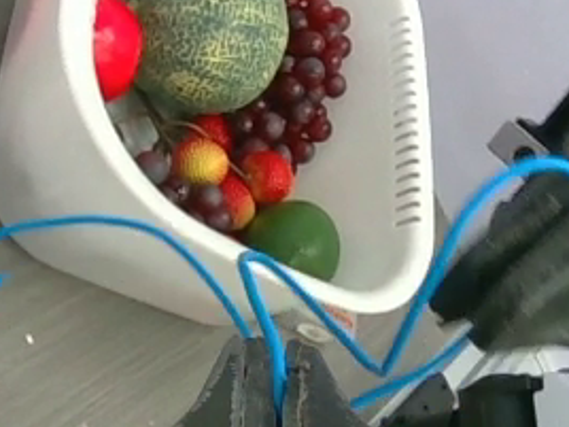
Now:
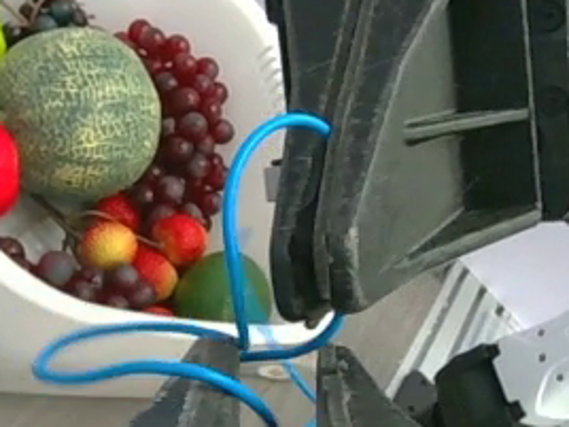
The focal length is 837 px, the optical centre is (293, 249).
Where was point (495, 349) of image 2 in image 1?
[539, 383]
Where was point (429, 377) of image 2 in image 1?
[452, 384]
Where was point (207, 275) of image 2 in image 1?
[283, 219]
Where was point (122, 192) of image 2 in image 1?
[223, 114]
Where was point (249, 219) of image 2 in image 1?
[336, 178]
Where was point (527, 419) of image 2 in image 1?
out of view
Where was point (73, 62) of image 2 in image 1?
out of view
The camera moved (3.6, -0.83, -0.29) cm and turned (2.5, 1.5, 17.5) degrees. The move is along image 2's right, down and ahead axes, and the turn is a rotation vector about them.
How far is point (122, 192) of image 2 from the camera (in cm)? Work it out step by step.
Same point in image 1: (223, 114)
Lens distortion: small
Corrected for the turn = (223, 114) rotated by (-2.5, -1.5, -17.5) degrees = (170, 181)
Shift in x = 170 − 122 = 48 px
Pixels from centre = 170 − 293 = -123 px
Depth = (focal length × move right − pixels from centre × move ahead) ÷ shift = (837 × 3.6 − (-123) × (-0.29)) ÷ 48 = (3013.2 − 35.67) ÷ 48 = 2977.53 ÷ 48 = 62.0 cm
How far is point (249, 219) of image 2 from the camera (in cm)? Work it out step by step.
Same point in image 1: (336, 178)
Lens distortion: small
Corrected for the turn = (336, 178) rotated by (-2.5, -1.5, -17.5) degrees = (297, 208)
Shift in x = 297 − 249 = 48 px
Pixels from centre = 297 − 293 = 4 px
Depth = (focal length × move right − pixels from centre × move ahead) ÷ shift = (837 × 3.6 − 4 × (-0.29)) ÷ 48 = (3013.2 − (-1.16)) ÷ 48 = 3014.36 ÷ 48 = 62.8 cm
